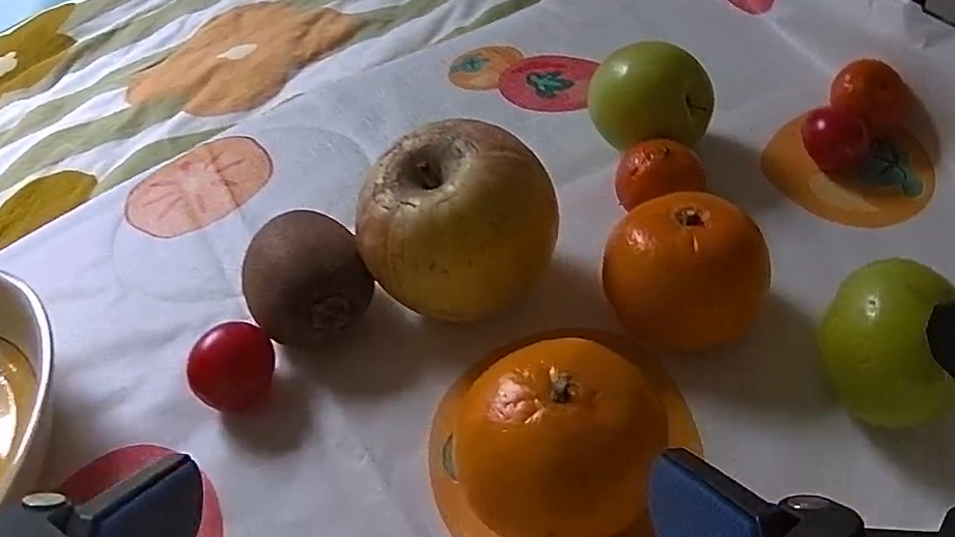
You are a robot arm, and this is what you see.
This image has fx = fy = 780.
> Suppose the picture is mirrored top-to-bottom. Is the kiwi then to the right or left of the apple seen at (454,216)?
left
> Trimming one side off the image so that the kiwi is cut out, which side goes, the right or left?
left
> Does a band rising from the image's bottom edge touch the cherry tomato seen at (230,365) before it touches the kiwi?
yes
> Dragging a cursor across the photo from the right edge to the left edge, which would it pass first, the green fruit seen at (887,379) or the cherry tomato seen at (230,365)?
the green fruit
> Which way, left or right in the image, would the cherry tomato seen at (230,365) be shoved if the green fruit seen at (887,379) were pushed straight into it?
left
